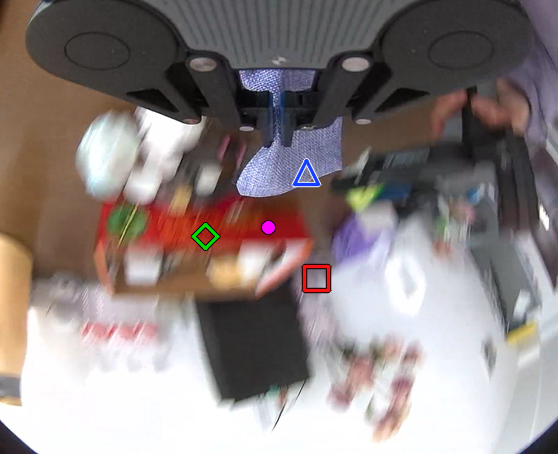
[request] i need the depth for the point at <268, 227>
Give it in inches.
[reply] roughly 15.3 inches
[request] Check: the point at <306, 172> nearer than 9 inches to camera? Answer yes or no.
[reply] yes
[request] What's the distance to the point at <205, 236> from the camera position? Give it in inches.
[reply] roughly 12.7 inches
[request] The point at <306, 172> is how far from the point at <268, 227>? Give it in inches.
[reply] roughly 9.5 inches
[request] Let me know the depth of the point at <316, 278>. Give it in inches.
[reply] roughly 31.0 inches
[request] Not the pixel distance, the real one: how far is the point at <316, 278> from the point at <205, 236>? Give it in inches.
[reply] roughly 21.5 inches
